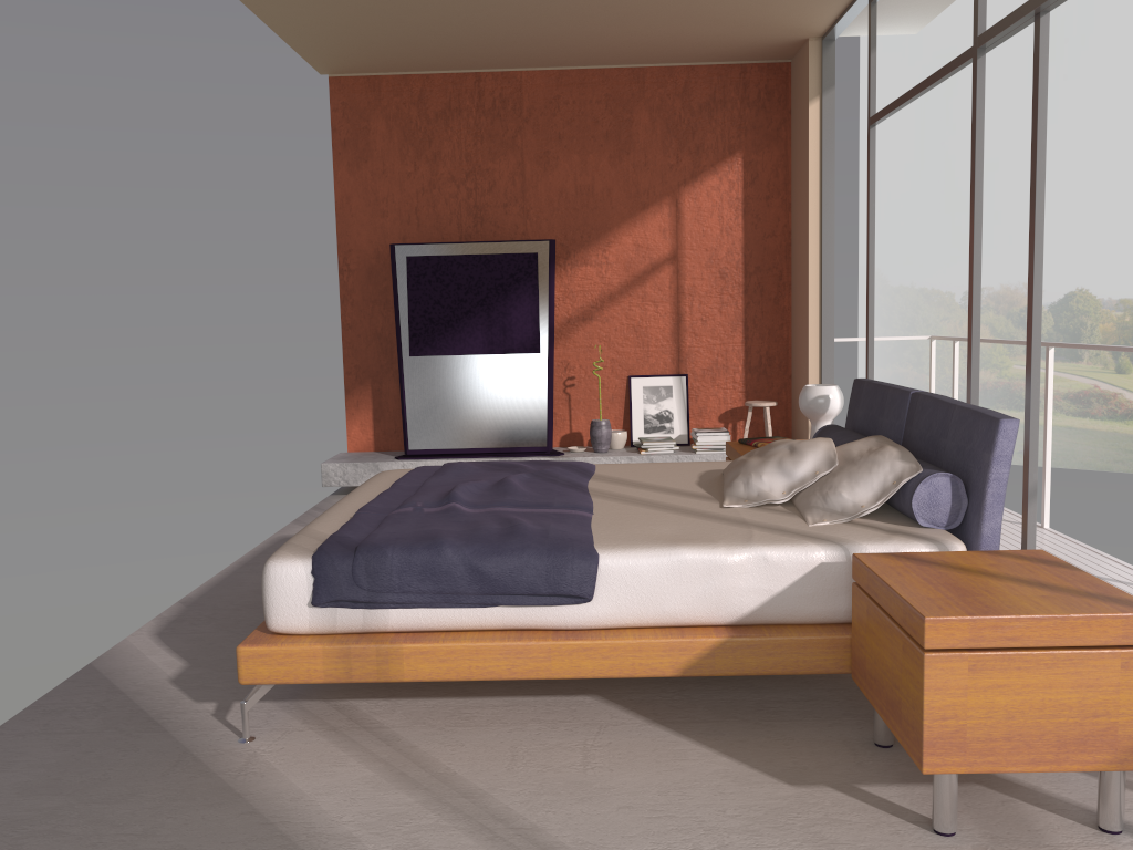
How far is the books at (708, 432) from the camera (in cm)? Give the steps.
Edge pixels: (691, 431), (729, 433)
Physical size ~ 28.5 cm
Apparent size = sqrt((729 - 691)**2 + (433 - 431)**2) = 38 px
Focal length ~ 980 px
Depth = focal length * physical size / apparent size = 980 * 28.5 / 38 = 735.0 cm
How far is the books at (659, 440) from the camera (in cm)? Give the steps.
Edge pixels: (639, 440), (674, 440)
Physical size ~ 26.4 cm
Apparent size = 674 - 639 = 35 px
Depth = focal length * physical size / apparent size = 980 * 26.4 / 35 = 739.2 cm
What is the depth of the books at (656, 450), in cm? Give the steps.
Edge pixels: (638, 450), (678, 450)
Physical size ~ 29.6 cm
Apparent size = 678 - 638 = 40 px
Depth = focal length * physical size / apparent size = 980 * 29.6 / 40 = 725.2 cm
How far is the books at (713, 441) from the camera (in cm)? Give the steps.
Edge pixels: (692, 439), (729, 440)
Physical size ~ 27.6 cm
Apparent size = sqrt((729 - 692)**2 + (440 - 439)**2) = 37 px
Depth = focal length * physical size / apparent size = 980 * 27.6 / 37 = 731.0 cm
